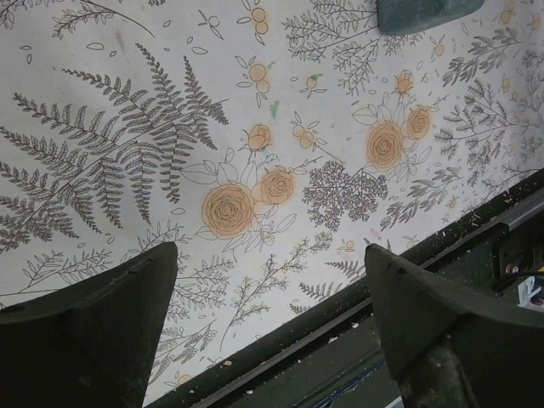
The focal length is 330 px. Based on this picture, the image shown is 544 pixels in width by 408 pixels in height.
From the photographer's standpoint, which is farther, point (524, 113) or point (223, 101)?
point (524, 113)

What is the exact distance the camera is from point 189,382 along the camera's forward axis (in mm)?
260

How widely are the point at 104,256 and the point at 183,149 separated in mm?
87

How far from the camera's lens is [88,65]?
7.44 inches

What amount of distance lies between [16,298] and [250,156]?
0.564 ft

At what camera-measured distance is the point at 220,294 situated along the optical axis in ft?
0.832

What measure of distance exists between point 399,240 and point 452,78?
15.7 centimetres

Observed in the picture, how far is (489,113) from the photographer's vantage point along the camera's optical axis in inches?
13.02

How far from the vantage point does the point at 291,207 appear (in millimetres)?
262

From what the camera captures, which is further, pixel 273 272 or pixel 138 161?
pixel 273 272

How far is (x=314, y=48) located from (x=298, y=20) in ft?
0.070

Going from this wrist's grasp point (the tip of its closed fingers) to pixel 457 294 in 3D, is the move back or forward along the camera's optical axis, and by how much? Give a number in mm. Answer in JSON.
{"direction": "back", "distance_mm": 61}

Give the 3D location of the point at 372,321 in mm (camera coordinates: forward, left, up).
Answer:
(326, -98, -113)

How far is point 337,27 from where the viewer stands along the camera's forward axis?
246mm

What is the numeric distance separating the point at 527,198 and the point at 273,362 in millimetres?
369

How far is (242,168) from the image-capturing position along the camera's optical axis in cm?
24.0

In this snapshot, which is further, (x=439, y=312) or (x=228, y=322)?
(x=228, y=322)

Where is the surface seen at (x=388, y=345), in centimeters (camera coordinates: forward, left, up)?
(11.7, -4.1, -4.9)

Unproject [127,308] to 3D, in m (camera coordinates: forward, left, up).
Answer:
(0.099, 0.044, -0.030)

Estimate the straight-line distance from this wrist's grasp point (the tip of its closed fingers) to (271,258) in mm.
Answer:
118

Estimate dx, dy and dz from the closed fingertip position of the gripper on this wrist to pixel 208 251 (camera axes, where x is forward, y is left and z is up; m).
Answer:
(0.093, 0.045, -0.013)

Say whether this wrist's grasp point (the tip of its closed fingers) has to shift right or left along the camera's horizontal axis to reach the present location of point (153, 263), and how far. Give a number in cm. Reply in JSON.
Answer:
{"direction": "left", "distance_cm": 4.2}

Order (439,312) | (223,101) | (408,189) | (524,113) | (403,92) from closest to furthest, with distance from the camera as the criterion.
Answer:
(439,312), (223,101), (403,92), (408,189), (524,113)

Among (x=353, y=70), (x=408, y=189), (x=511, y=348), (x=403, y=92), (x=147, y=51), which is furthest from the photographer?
(x=408, y=189)

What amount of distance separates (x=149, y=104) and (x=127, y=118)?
1.6 centimetres

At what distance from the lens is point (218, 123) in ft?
0.741

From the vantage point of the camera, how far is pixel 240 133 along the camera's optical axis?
23.3cm
